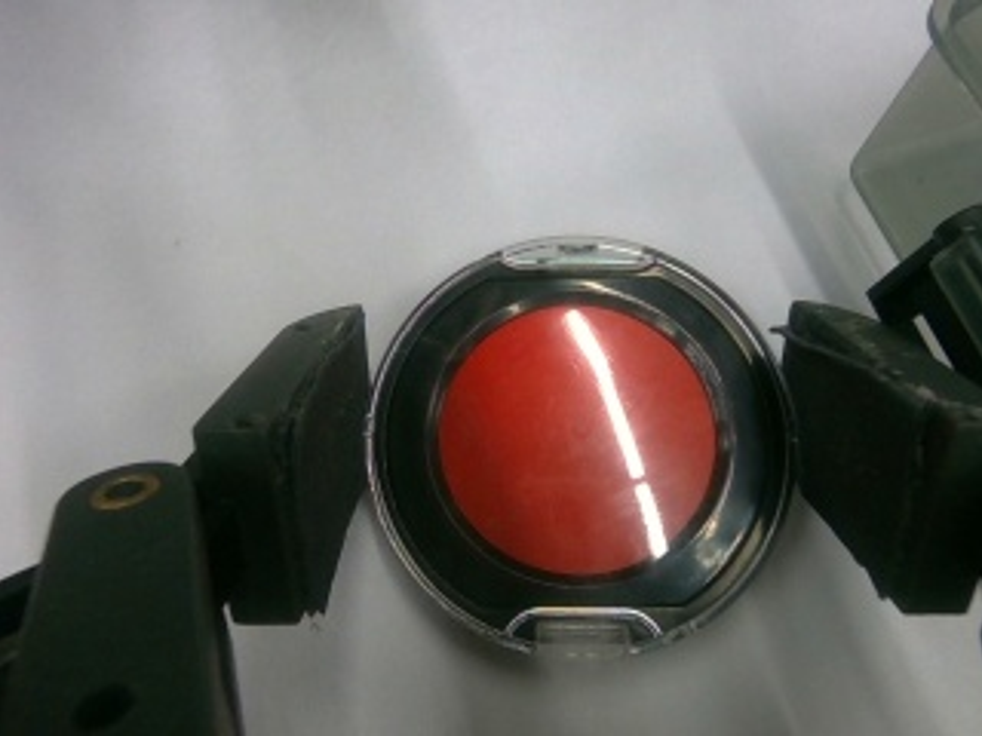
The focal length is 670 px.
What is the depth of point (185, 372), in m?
0.10
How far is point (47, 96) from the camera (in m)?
0.12
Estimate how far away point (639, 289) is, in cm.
10.0
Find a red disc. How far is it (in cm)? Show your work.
Position in the image: (575, 421)
Opposite edges: (440, 441), (716, 441)
Apparent span = 716 - 440 = 276 px
Physical span: about 3.9 cm
Distance from the camera = focal length * physical span / apparent span = 670 * 3.9 / 276 = 9.5 cm
